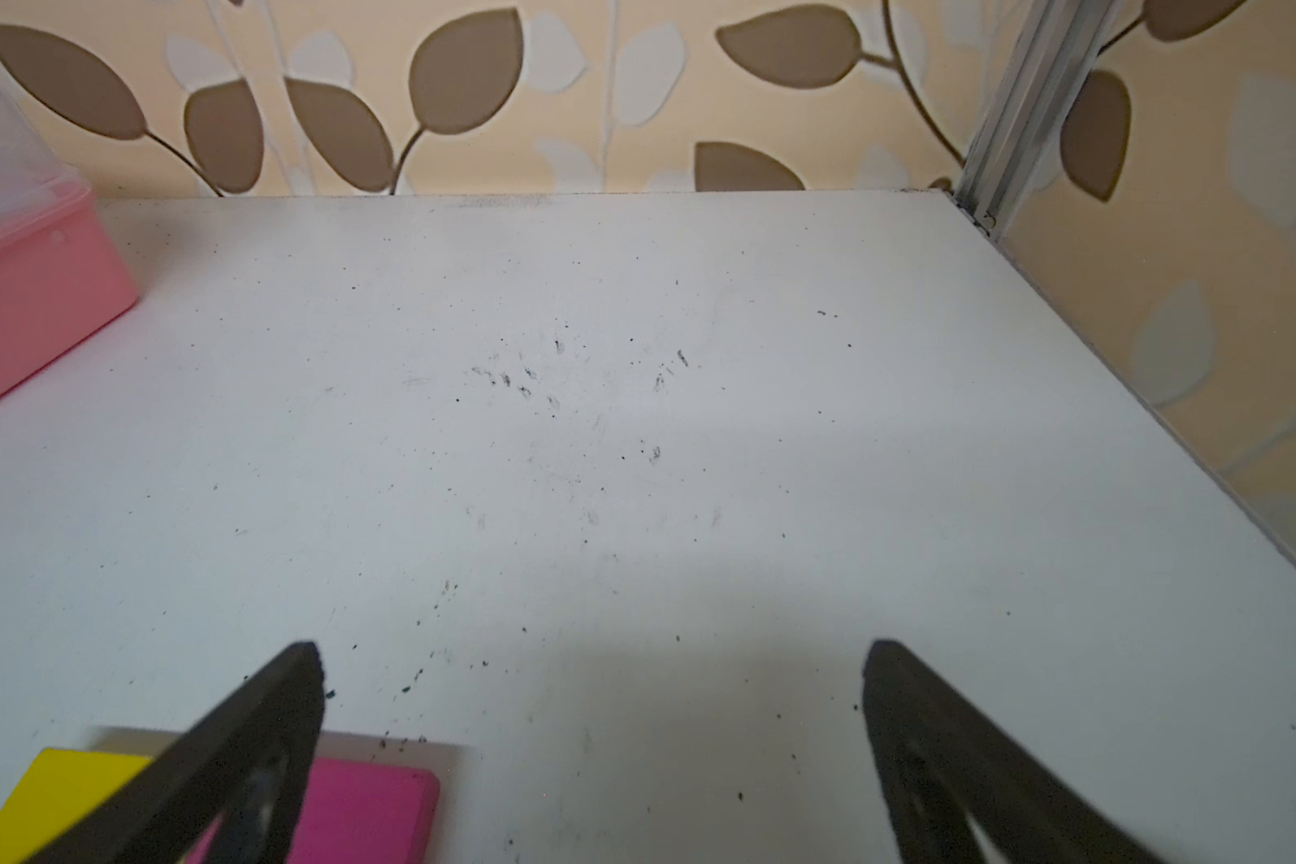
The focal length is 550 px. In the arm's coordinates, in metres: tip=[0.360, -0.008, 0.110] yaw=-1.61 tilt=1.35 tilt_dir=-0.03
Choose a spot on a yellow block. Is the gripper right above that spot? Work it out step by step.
Yellow block: pixel (67, 780)
Where the gripper would land: (598, 847)
Error right in the picture ≈ -0.160 m
Error up in the picture ≈ 0.012 m
Picture right, in the arm's axes = (cos(yaw), sin(yaw)) = (cos(-1.61), sin(-1.61)) = (-0.039, -0.999)
Picture up, in the arm's axes = (-sin(yaw), cos(yaw)) = (0.999, -0.039)
Move = error right × picture right + error up × picture up = -0.160 × (-0.039, -0.999) + 0.012 × (0.999, -0.039) = (0.018, 0.159) m
Target = tip + move = (0.360, -0.008) + (0.018, 0.159) = (0.378, 0.151) m
Distance to move = √(0.018² + 0.159²) = 0.160 m
Lined up (within 0.02 m)? 0.160 ≥ 0.02, so no
